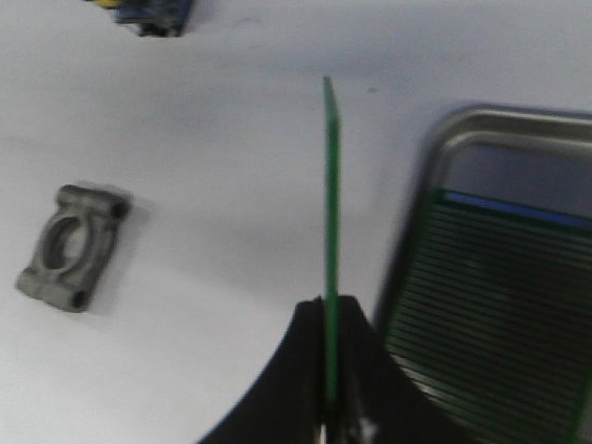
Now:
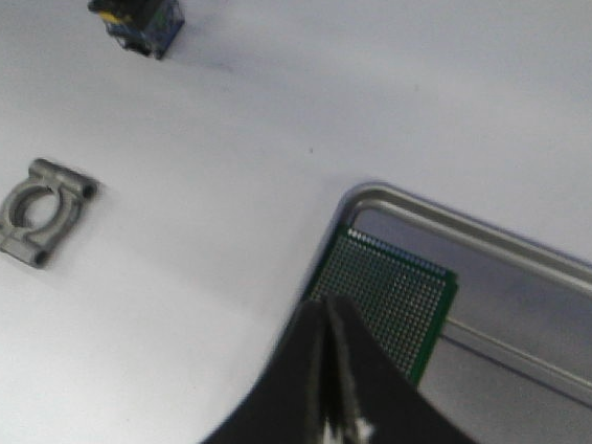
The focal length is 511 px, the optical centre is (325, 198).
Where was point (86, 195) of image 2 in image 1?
[117, 215]
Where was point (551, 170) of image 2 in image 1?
out of view
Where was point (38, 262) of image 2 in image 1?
[76, 305]
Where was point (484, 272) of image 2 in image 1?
out of view
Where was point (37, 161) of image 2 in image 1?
[62, 189]
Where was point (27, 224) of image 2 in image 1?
[65, 262]
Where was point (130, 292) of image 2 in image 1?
[178, 325]
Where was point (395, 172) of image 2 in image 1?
[499, 86]
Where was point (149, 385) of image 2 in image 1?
hidden
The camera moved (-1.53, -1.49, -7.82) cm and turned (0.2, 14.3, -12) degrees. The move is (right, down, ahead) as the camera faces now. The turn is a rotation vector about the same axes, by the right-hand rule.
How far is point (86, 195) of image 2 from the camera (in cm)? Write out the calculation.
Same point in image 1: (117, 215)
Lens distortion: small
With the camera's turn undone = (117, 215) rotated by (-0.2, -14.3, 12) degrees = (-50, 155)
Disparity in x = -50 - 86 = -136 px
Pixels from centre = -50 - 325 = -375 px
Depth = (focal length * move right - pixels from centre * move ahead) / disparity = (511 * (-1.53) - (-375) * (-7.82)) / (-136) = (-781.83 - 2932.5) / (-136) = -3714.33 / (-136) = 27.3 cm
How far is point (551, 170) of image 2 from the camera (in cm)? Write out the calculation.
Same point in image 1: out of view, so can't triangulate
Depth by eye ~ 24.9 cm
